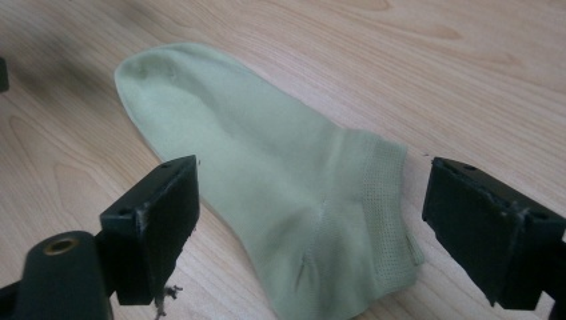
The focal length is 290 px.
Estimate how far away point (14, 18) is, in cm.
24.1
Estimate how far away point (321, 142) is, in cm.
15.3
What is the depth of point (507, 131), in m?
0.159
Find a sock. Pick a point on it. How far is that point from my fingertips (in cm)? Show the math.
Where the fingertips would meet: pixel (305, 176), depth ≈ 11.2 cm
Sock: pixel (280, 194), depth ≈ 14.4 cm
Forward = object depth − fingertip depth = 14.4 − 11.2 = 3.2 cm
Right of the fingertips ≈ -1.0 cm
Down from the fingertips ≈ 1.1 cm
Total distance = √(forward² + right² + down²) = √(3.2² + (-1.0)² + 1.1²) = 3.5 cm
